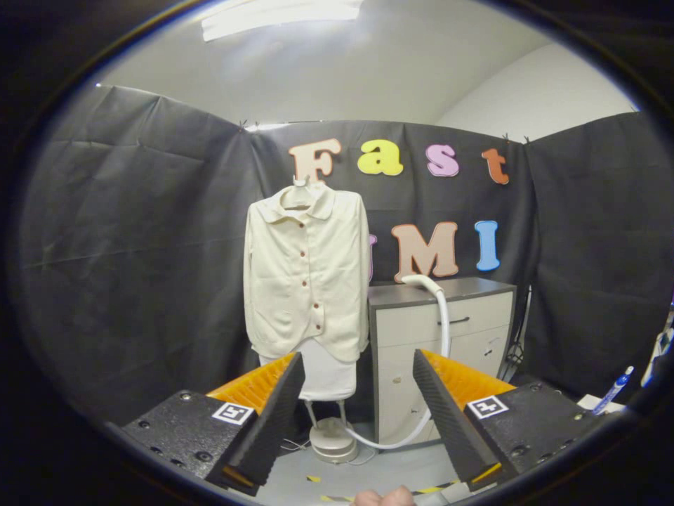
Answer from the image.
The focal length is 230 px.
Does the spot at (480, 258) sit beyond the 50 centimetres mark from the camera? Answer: yes
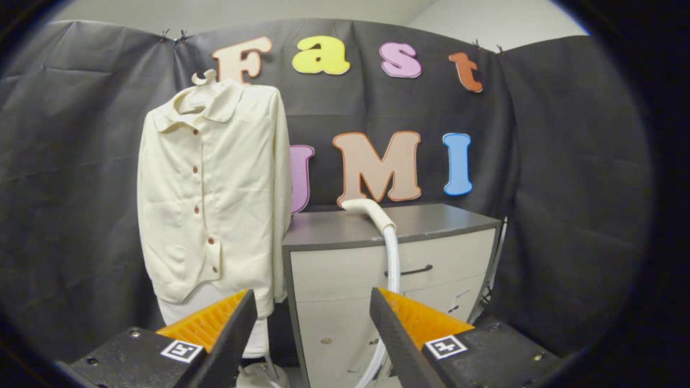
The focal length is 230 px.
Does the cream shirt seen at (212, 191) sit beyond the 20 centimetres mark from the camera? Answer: yes
